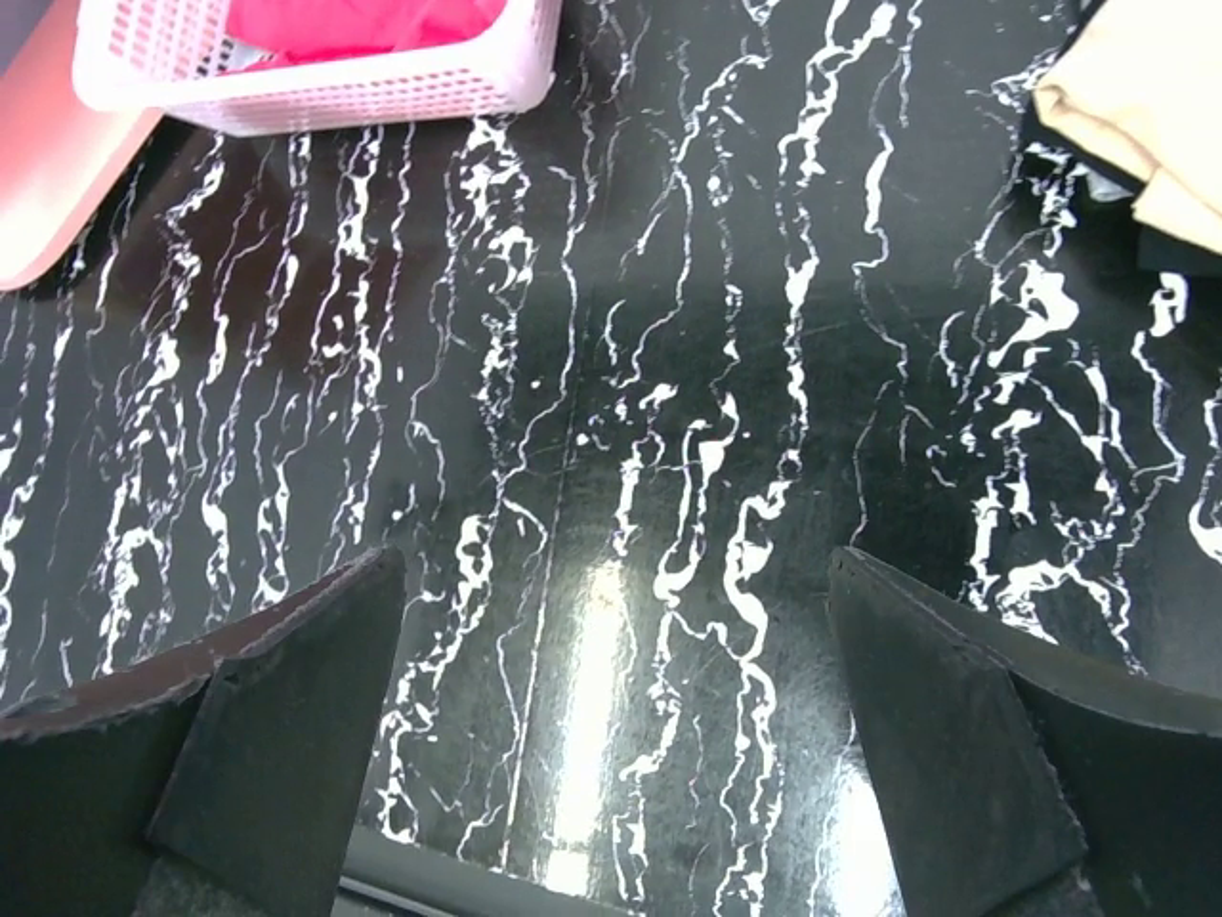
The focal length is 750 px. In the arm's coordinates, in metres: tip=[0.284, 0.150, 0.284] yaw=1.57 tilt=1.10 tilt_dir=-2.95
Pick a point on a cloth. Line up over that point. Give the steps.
Cloth: at (1135, 85)
Spot straight below the gripper: (792, 596)
Offset right in the image ~ 0.164 m
Offset up in the image ~ 0.210 m
Image right, in the arm's axes = (cos(yaw), sin(yaw)) = (cos(1.57), sin(1.57)) = (0.001, 1.000)
Image up, in the arm's axes = (-sin(yaw), cos(yaw)) = (-1.000, 0.001)
Move = offset right * image right + offset up * image up = 0.164 * (0.001, 1.000) + 0.210 * (-1.000, 0.001) = (-0.210, 0.164) m
Goal = tip + move = (0.284, 0.150) + (-0.210, 0.164) = (0.074, 0.314) m
Length of the move = sqrt((-0.210)**2 + 0.164**2) = 0.266 m
Lined up before moving (within 0.02 m)? 0.266 >= 0.02, so no
